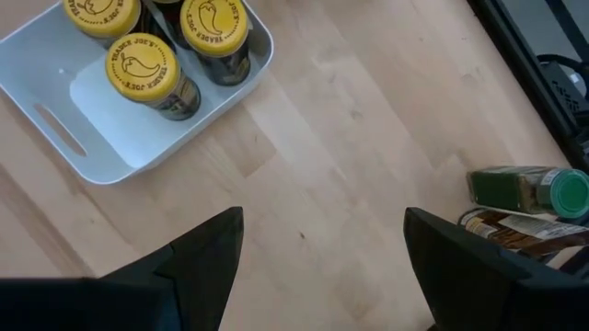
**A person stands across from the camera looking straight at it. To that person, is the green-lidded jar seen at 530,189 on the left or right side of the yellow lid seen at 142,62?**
left

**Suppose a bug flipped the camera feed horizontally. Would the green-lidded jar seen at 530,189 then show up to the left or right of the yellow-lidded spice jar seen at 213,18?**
left

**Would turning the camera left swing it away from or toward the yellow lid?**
toward

